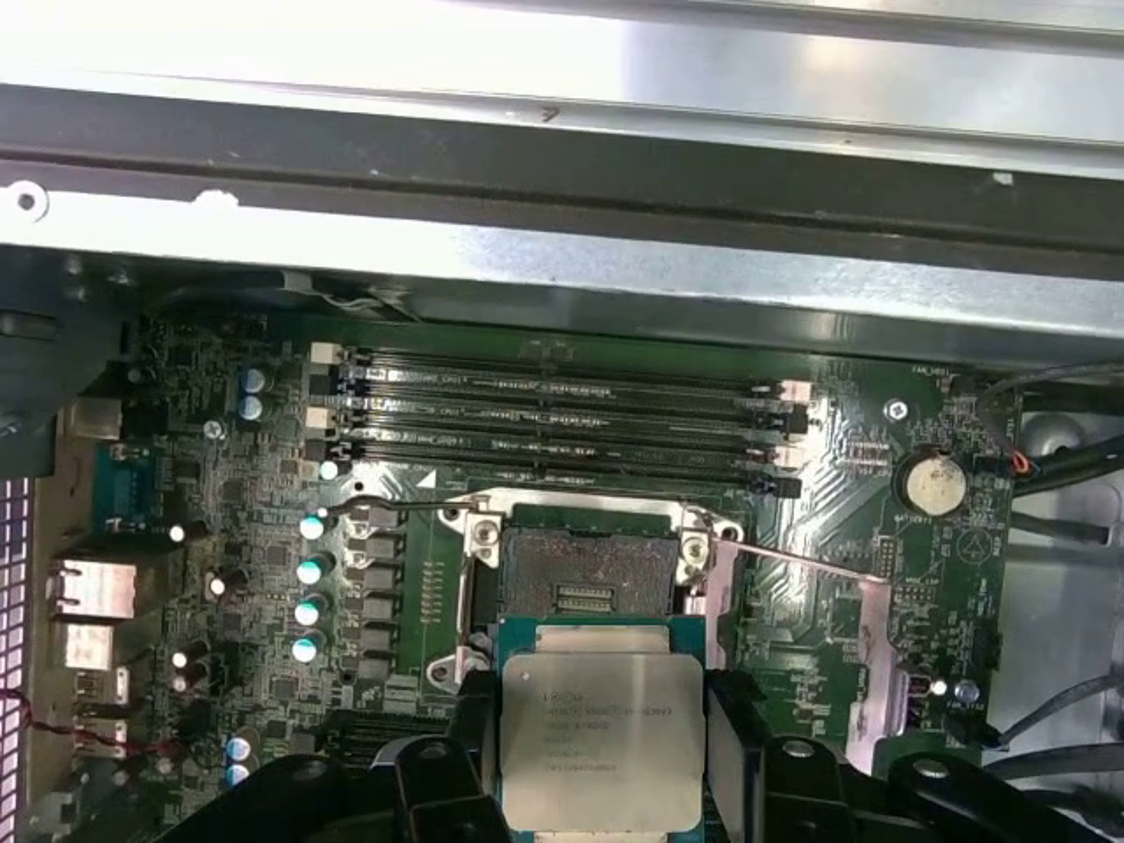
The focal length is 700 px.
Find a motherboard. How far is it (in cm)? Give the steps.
Pixel: (360, 492)
Edge pixels: (137, 569), (1001, 569)
Size in pixels = 1001 - 137 = 864 px
Actual size: about 28.4 cm
Depth = focal length * actual size / size in pixels = 700 * 28.4 / 864 = 23.0 cm
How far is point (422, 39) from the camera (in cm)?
25.3
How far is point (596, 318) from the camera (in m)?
0.208
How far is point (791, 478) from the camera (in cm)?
23.2
